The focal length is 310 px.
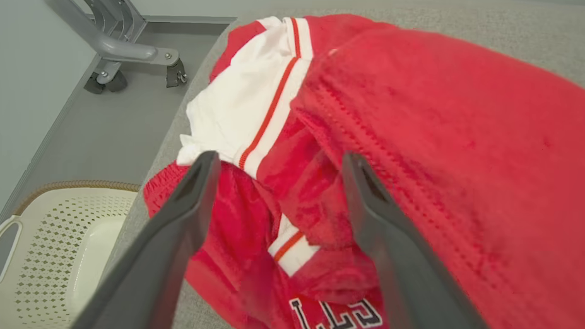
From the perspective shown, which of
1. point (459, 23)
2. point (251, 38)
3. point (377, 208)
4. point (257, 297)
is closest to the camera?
point (377, 208)

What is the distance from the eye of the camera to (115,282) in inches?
2.41

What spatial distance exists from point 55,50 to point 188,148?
2.136 ft

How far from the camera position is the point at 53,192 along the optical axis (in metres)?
0.498

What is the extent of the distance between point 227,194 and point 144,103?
0.663 m

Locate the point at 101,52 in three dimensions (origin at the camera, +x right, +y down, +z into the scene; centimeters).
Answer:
(-45.9, -27.0, 69.2)

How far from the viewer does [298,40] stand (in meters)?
0.225

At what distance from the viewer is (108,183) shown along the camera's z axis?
18.86 inches

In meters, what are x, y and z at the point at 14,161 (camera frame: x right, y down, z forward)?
(-0.557, -0.004, 0.570)

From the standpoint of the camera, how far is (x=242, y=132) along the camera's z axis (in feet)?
0.570

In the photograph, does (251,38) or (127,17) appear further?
(127,17)

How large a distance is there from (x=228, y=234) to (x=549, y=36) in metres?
0.258

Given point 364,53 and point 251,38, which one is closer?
point 364,53

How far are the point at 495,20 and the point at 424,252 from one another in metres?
0.244

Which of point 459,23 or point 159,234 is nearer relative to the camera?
point 159,234

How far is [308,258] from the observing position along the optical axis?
0.476 ft

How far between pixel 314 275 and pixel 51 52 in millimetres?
744

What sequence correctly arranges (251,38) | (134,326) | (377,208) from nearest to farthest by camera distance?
(134,326), (377,208), (251,38)

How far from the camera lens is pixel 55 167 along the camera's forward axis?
2.250 feet

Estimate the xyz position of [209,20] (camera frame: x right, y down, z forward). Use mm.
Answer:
(-199, -350, 711)

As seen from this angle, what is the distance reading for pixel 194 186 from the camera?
0.089 meters

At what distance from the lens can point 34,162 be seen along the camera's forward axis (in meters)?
0.607

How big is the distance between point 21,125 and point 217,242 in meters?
0.657
